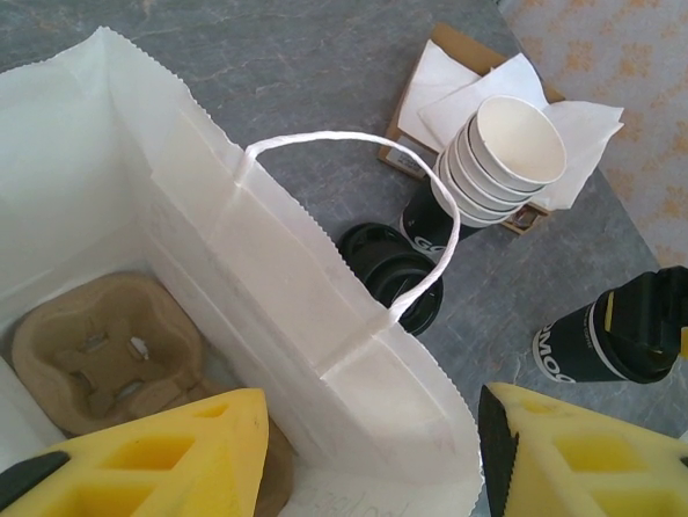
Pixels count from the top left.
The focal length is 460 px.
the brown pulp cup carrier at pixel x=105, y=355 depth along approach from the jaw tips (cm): 20.1
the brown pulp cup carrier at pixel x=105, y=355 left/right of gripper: left
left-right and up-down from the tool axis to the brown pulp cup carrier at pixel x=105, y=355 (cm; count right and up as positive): [-20.2, -15.8]
